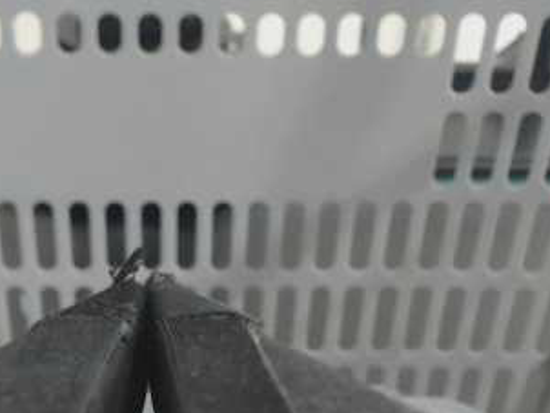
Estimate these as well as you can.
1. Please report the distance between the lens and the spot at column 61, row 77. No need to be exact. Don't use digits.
forty-eight centimetres
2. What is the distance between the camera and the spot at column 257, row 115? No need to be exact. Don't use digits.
fifty centimetres
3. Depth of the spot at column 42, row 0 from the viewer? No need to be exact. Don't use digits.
forty-five centimetres
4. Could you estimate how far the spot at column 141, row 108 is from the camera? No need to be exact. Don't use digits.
forty-nine centimetres
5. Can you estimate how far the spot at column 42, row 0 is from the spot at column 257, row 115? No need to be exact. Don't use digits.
ten centimetres
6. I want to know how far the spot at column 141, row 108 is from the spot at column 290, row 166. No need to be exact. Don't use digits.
seven centimetres
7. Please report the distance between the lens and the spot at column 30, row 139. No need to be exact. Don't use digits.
forty-nine centimetres
